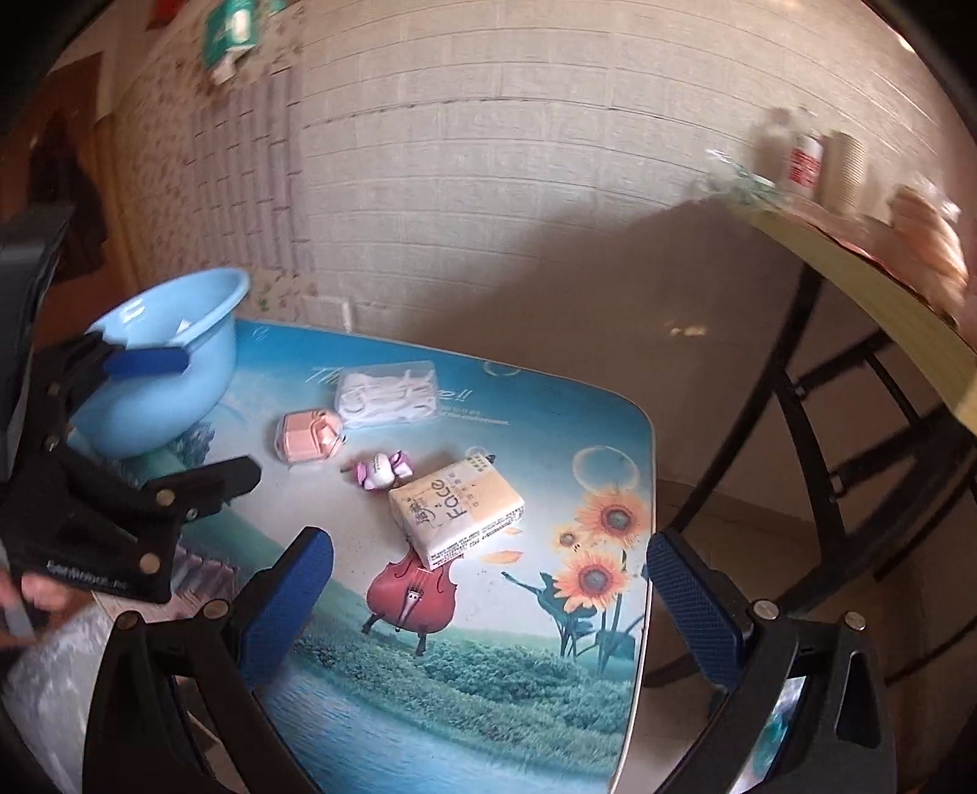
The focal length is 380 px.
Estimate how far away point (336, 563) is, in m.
0.186
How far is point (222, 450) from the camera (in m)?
0.242
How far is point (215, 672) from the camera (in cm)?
4.2
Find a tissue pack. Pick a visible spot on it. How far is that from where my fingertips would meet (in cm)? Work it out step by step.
Where the fingertips would meet: pixel (492, 522), depth ≈ 12.9 cm
Tissue pack: pixel (458, 510), depth ≈ 19.6 cm
Forward = object depth - fingertip depth = 19.6 - 12.9 = 6.7 cm
Right of the fingertips ≈ -1.8 cm
Down from the fingertips ≈ 1.2 cm
Straight-line distance = √(forward² + right² + down²) = √(6.7² + (-1.8)² + 1.2²) = 7.0 cm
